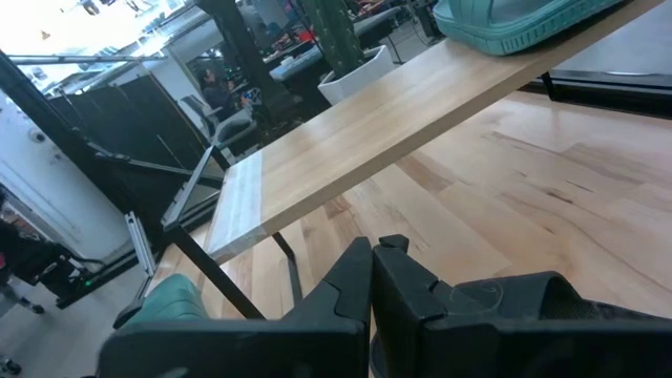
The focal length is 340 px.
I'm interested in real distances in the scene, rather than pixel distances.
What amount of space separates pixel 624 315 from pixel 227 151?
1.080 meters

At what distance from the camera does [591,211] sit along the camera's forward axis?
0.284 metres

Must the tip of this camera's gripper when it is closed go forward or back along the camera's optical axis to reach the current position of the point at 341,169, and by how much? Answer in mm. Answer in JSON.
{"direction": "forward", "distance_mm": 126}

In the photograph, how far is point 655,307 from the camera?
0.207 m

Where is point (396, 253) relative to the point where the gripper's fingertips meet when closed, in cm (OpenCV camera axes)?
(0.5, -0.2, -1.8)

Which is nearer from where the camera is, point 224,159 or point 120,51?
point 224,159

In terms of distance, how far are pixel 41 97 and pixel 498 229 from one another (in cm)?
75.1

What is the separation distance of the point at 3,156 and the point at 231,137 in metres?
3.527

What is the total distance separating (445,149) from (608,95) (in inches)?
7.55

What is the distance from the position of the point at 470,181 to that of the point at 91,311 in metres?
3.495

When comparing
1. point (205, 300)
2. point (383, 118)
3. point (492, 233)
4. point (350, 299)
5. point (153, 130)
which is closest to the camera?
point (350, 299)

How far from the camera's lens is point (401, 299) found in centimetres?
7.0

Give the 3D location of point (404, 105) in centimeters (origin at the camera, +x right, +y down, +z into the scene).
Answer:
(5.5, -7.1, 28.0)

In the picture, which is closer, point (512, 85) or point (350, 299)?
point (350, 299)

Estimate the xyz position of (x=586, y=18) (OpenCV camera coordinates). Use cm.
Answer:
(16.9, -11.8, 22.9)

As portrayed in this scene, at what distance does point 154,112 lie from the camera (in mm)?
3931

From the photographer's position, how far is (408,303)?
0.066m

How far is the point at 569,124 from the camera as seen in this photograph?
393mm

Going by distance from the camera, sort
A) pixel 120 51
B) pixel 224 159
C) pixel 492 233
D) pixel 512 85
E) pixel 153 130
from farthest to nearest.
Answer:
pixel 153 130 > pixel 120 51 > pixel 224 159 > pixel 492 233 > pixel 512 85

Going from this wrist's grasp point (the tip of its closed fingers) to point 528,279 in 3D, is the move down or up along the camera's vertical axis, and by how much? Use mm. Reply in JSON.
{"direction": "down", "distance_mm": 32}

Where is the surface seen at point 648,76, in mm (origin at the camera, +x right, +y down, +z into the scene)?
(327, -123, 356)

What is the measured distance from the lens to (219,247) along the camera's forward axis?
0.743ft

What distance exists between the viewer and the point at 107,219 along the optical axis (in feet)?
12.243

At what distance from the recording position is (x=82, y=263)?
2.644ft

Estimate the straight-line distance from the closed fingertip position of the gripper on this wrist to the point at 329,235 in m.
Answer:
0.351

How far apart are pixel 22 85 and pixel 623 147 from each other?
864 millimetres
